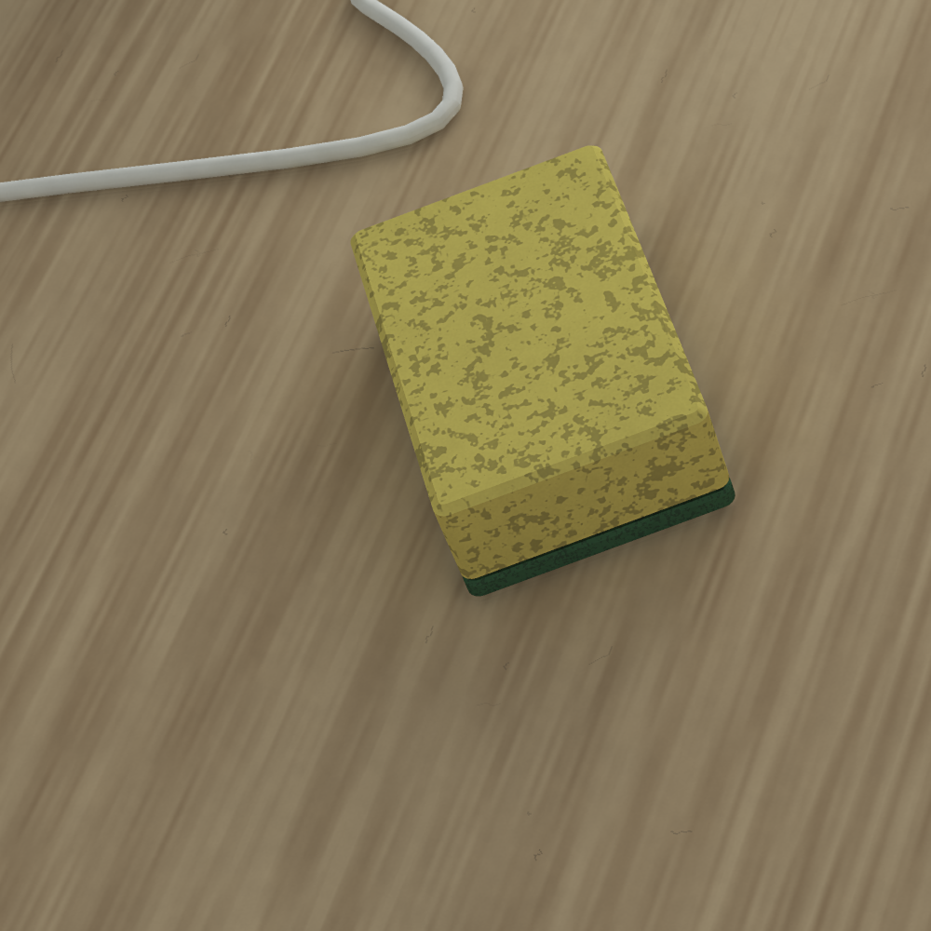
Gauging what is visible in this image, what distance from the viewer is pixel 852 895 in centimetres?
71.8

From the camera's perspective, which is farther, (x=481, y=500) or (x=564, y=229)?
(x=564, y=229)

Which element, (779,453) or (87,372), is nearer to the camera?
(779,453)

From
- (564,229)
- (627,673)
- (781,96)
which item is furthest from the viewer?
(781,96)

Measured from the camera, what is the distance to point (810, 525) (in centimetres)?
79.1

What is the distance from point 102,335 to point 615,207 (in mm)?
161

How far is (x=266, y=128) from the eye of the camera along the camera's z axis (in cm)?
94.7

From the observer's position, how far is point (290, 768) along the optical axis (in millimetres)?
786

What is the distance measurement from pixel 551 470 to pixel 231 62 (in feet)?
0.802

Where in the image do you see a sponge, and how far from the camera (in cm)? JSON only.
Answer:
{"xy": [539, 371], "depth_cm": 80.2}

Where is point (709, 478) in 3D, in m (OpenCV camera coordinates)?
(0.060, 0.003, 0.793)

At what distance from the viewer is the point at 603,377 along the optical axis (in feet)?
2.607

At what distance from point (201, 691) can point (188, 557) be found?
0.046 metres

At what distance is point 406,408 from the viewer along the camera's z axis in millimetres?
807

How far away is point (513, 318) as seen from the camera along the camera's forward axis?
817mm

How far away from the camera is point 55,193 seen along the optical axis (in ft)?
3.118

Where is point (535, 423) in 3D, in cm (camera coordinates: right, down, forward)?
(1.7, -1.0, 79.1)

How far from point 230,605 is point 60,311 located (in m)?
0.134
